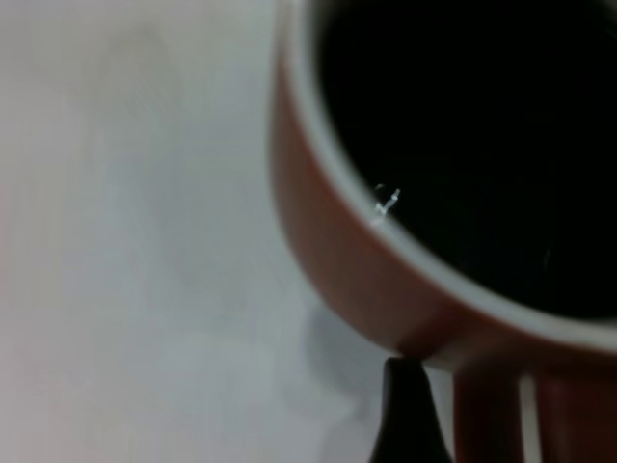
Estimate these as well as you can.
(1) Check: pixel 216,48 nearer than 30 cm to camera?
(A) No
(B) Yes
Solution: B
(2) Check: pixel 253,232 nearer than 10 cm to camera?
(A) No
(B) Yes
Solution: A
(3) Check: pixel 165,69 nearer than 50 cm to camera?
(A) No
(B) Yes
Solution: B
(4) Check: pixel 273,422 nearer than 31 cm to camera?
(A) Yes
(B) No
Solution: A
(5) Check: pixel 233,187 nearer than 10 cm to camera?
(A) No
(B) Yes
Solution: A
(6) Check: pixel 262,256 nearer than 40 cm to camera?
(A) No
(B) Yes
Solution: B
